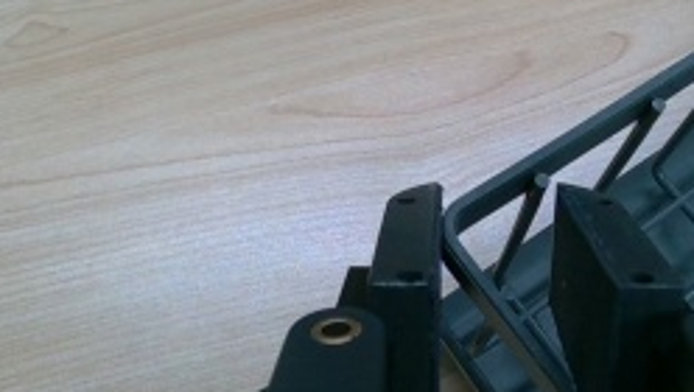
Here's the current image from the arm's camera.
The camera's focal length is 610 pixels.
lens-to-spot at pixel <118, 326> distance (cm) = 19.9
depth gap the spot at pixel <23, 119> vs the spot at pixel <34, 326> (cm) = 3.1
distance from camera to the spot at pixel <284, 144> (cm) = 22.1
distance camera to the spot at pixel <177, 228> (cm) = 21.1
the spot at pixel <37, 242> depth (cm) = 21.3
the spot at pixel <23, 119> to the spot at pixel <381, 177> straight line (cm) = 12.8
